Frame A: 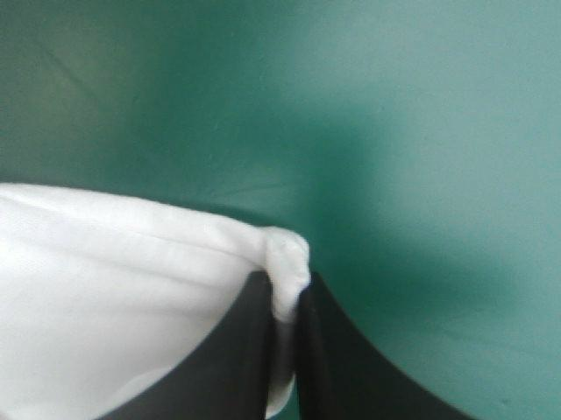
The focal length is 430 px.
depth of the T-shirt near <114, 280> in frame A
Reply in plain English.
The T-shirt near <114, 280> in frame A appears at a camera distance of 0.124 m.
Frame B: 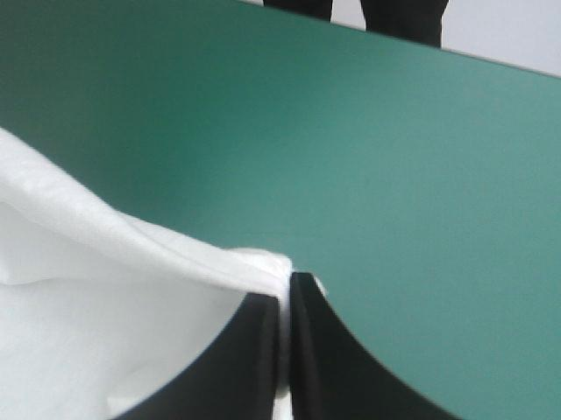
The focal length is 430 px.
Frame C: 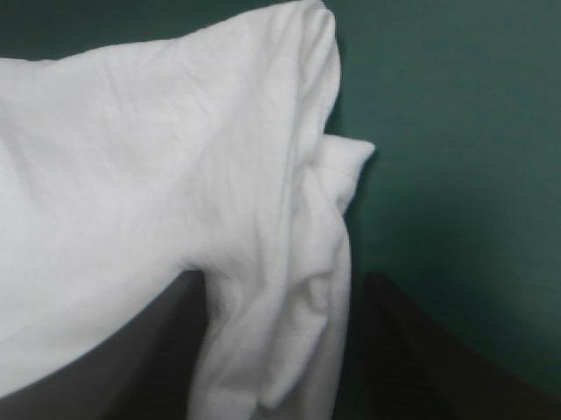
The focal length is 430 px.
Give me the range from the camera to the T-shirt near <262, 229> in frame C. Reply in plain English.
The T-shirt near <262, 229> in frame C sits 0.112 m from the camera.
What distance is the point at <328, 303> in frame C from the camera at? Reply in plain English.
From the lens, the point at <328, 303> in frame C is about 0.113 m away.
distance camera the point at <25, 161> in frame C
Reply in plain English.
From the lens, the point at <25, 161> in frame C is about 0.156 m away.
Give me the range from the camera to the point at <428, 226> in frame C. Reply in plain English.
In camera coordinates, the point at <428, 226> in frame C has a depth of 0.117 m.
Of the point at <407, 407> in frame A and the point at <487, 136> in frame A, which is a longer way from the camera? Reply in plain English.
Ranking the point at <407, 407> in frame A and the point at <487, 136> in frame A by depth, the farther comes out as the point at <487, 136> in frame A.
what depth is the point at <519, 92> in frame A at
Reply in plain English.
The point at <519, 92> in frame A lies at roughly 0.108 m from the camera.
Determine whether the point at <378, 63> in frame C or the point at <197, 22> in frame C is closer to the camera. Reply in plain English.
Measured from the camera, the closer of the point at <378, 63> in frame C and the point at <197, 22> in frame C is the point at <378, 63> in frame C.
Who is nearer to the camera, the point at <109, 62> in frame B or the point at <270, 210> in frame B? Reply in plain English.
Checking the point at <109, 62> in frame B against the point at <270, 210> in frame B, the one with less depth is the point at <270, 210> in frame B.
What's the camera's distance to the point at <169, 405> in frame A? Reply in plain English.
The point at <169, 405> in frame A sits 0.061 m from the camera.
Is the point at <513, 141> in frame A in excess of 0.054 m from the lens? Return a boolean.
True
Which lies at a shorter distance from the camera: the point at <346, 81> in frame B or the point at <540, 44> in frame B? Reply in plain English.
The point at <346, 81> in frame B and the point at <540, 44> in frame B differ in depth, and the closer of them is the point at <346, 81> in frame B.
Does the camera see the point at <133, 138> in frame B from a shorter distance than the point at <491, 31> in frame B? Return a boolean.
True
